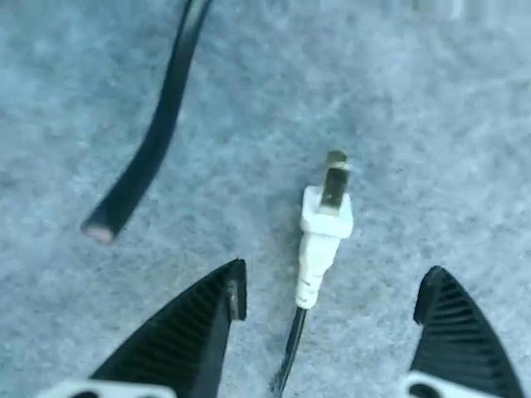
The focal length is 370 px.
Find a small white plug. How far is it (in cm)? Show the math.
Location: (327, 219)
Opposite edges: (302, 229), (351, 232)
Apparent span = √((351 − 302)² + (232 − 229)²) = 49 px
True span ≈ 1.5 cm
Depth = focal length × true span / apparent span = 370 × 1.5 / 49 = 11.3 cm
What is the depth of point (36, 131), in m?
0.111
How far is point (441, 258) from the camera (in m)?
0.135
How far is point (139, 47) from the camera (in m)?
0.104
